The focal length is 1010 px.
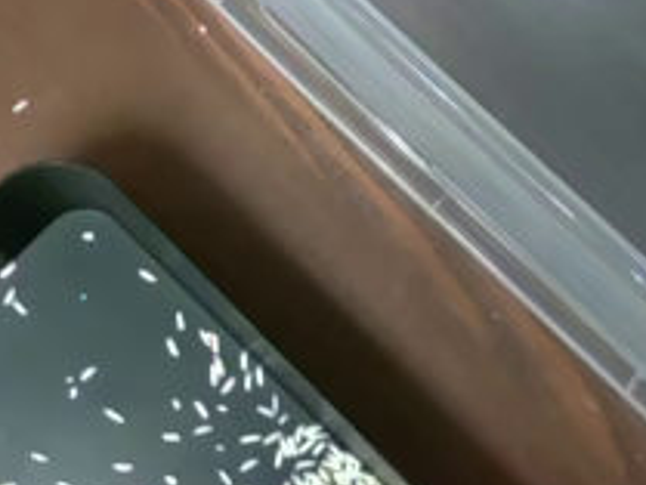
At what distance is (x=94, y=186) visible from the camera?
12.78 inches

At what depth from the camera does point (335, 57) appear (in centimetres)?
31.7

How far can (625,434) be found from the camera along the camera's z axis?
0.331 meters

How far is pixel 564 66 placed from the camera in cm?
34.0

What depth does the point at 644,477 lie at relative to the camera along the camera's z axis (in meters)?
0.330

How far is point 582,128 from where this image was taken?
338mm

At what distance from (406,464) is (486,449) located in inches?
1.04

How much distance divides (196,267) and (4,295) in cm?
6.4

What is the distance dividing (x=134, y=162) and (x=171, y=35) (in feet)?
0.147

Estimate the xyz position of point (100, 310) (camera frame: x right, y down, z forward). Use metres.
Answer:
(-0.073, 0.022, 0.324)

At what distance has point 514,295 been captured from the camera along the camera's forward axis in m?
0.333

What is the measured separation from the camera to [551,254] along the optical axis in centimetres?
31.3

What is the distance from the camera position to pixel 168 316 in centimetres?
32.5

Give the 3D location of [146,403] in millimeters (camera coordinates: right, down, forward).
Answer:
(-58, 52, 322)

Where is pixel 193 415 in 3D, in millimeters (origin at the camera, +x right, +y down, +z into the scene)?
(-43, 56, 322)
